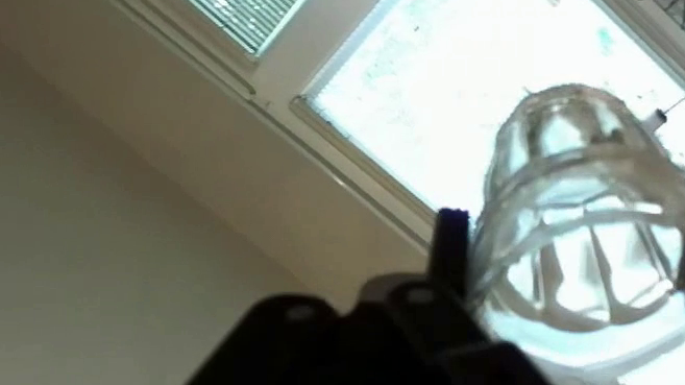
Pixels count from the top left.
- farther one between pixel 89,320 and pixel 195,106: Pixel 195,106
- deeper object, pixel 49,310 vs pixel 204,186: Pixel 204,186
- depth at pixel 640,323: 15 centimetres
